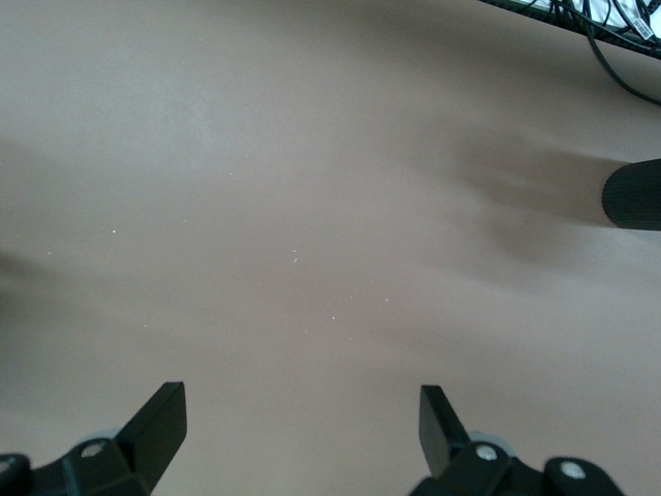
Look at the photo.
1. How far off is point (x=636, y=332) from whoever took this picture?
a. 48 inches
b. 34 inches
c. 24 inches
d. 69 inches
c. 24 inches
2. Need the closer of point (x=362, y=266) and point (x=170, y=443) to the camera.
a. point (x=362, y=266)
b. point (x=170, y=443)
b. point (x=170, y=443)
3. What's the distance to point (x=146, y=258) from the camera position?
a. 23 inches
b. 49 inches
a. 23 inches
